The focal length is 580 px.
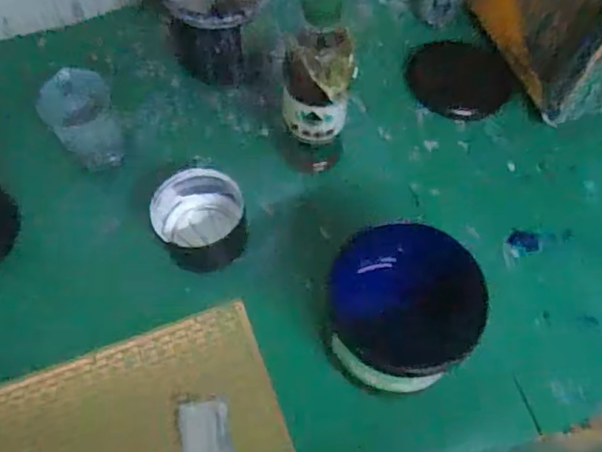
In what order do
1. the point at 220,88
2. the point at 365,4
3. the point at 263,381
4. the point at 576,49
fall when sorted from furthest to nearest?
the point at 365,4
the point at 220,88
the point at 576,49
the point at 263,381

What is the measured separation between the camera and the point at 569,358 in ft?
1.840

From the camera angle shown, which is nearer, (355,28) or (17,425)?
(17,425)

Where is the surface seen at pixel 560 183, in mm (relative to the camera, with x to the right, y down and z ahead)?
(290, -49, 659)

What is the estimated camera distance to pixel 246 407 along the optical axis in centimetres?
53.4

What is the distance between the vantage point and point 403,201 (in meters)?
0.628

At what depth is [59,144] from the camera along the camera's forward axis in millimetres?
593

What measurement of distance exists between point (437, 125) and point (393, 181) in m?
0.103

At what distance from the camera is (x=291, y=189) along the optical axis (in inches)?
24.55

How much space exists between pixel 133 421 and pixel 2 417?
0.119 meters

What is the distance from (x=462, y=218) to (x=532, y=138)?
0.485ft

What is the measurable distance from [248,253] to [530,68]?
0.394 m

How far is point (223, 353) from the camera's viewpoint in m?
0.548

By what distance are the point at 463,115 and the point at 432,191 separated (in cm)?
12.6

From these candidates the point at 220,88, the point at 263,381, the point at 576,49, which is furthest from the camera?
the point at 220,88

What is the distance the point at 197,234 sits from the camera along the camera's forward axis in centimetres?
60.1

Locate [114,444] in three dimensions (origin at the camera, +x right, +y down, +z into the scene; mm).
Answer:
(-163, 190, 512)

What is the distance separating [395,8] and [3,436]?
67.4 centimetres

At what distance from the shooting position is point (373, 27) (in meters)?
0.756

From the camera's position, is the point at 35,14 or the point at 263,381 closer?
the point at 263,381

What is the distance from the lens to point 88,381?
0.536 metres

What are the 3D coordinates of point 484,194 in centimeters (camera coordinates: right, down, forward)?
(20.0, -3.6, 64.3)
